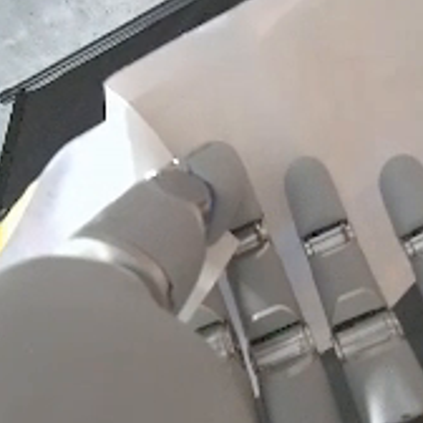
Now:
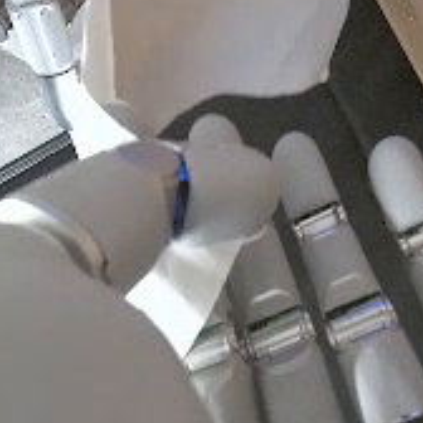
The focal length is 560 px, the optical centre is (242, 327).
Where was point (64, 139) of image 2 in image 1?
[169, 6]
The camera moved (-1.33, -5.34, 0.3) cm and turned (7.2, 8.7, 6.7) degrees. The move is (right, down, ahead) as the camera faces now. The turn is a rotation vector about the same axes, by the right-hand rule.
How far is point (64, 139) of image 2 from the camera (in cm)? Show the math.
Match in image 1: (169, 6)
Lens distortion: small, but non-square pixels can throw off triangulation
Depth ≈ 95.1 cm
